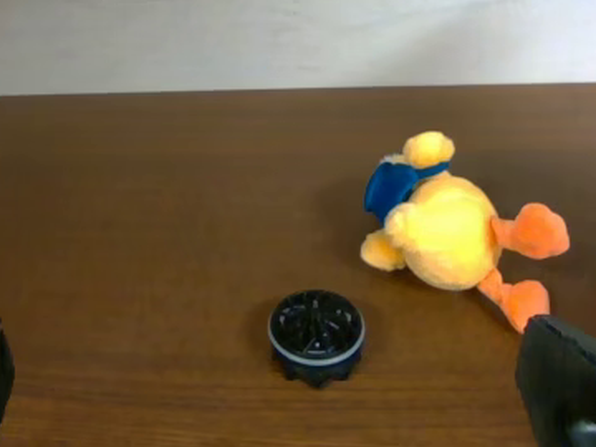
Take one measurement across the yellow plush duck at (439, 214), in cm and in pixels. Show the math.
Actual size ≈ 10.9 cm
Edges: (369, 183), (537, 257)
Size in the image = √((537 - 369)² + (257 - 183)²) = 184 px
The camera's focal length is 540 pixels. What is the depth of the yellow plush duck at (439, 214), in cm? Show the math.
Distance from the camera = focal length × actual size / size in the image = 540 × 10.9 / 184 = 32.0 cm
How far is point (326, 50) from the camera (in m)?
0.60
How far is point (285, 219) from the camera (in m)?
0.41
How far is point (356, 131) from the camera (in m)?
0.53
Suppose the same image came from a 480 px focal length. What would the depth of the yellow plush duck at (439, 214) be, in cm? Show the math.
Distance from the camera = focal length × actual size / size in the image = 480 × 10.9 / 184 = 28.4 cm
